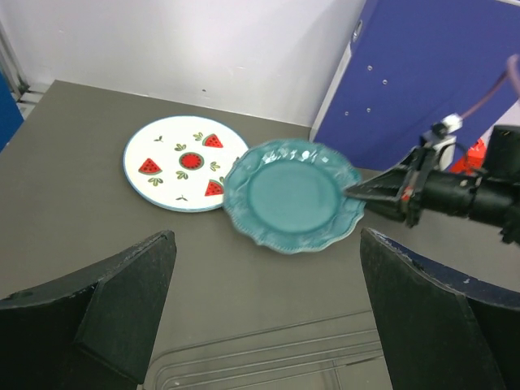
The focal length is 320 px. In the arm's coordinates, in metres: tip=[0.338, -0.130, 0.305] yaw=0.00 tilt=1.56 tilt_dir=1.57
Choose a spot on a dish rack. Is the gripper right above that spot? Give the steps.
Dish rack: pixel (309, 353)
Going straight down, the gripper lands at: (210, 366)
Error right in the picture ~ 0.122 m
Error up in the picture ~ 0.020 m
Picture right, in the arm's axes = (cos(yaw), sin(yaw)) = (cos(0.00), sin(0.00)) = (1.000, 0.000)
Picture up, in the arm's axes = (-sin(yaw), cos(yaw)) = (0.000, 1.000)
Move = error right * picture right + error up * picture up = 0.122 * (1.000, 0.000) + 0.020 * (0.000, 1.000) = (0.122, 0.020) m
Target = tip + move = (0.338, -0.130) + (0.122, 0.020) = (0.460, -0.110) m
Length of the move = sqrt(0.122**2 + 0.020**2) = 0.124 m
Lined up (within 0.02 m)? 0.124 >= 0.02, so no
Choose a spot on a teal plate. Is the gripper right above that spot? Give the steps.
Teal plate: pixel (284, 199)
Going straight down, the gripper lands at: (210, 366)
Error right in the picture ~ 0.080 m
Error up in the picture ~ 0.216 m
Picture right, in the arm's axes = (cos(yaw), sin(yaw)) = (cos(0.00), sin(0.00)) = (1.000, 0.000)
Picture up, in the arm's axes = (-sin(yaw), cos(yaw)) = (0.000, 1.000)
Move = error right * picture right + error up * picture up = 0.080 * (1.000, 0.000) + 0.216 * (0.000, 1.000) = (0.080, 0.216) m
Target = tip + move = (0.338, -0.130) + (0.080, 0.216) = (0.418, 0.086) m
Length of the move = sqrt(0.080**2 + 0.216**2) = 0.230 m
Lined up (within 0.02 m)? 0.230 >= 0.02, so no
